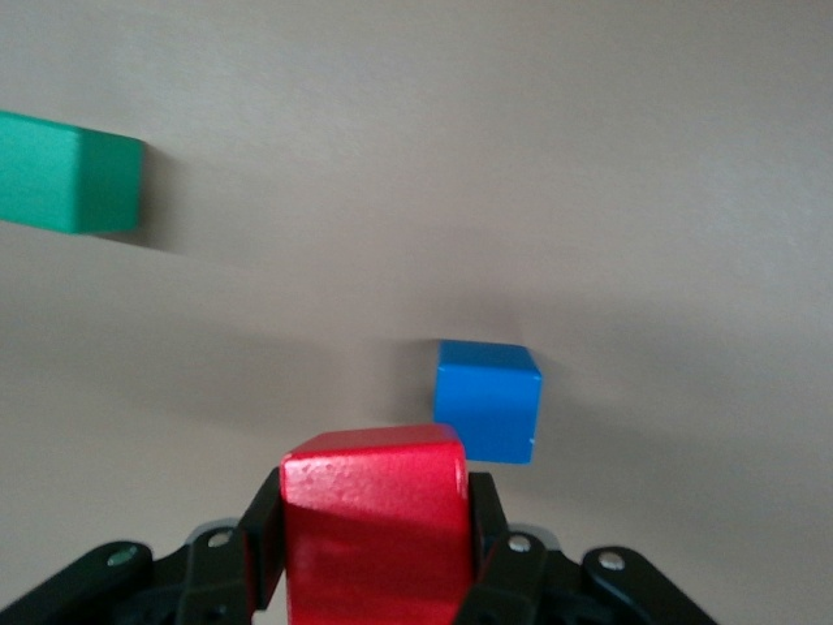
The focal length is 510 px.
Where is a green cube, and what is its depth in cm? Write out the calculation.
Location: (70, 179)
Endpoints: (57, 231), (76, 127)
Span in the image = √((76 − 57)² + (231 − 127)²) = 106 px
Real span ≈ 4.8 cm
Depth = focal length × real span ÷ span in the image = 510 × 4.8 ÷ 106 = 23.1 cm
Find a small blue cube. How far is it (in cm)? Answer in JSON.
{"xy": [487, 396], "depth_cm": 24.2}
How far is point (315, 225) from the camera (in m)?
0.275
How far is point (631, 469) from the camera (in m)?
0.297
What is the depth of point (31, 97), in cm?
26.8
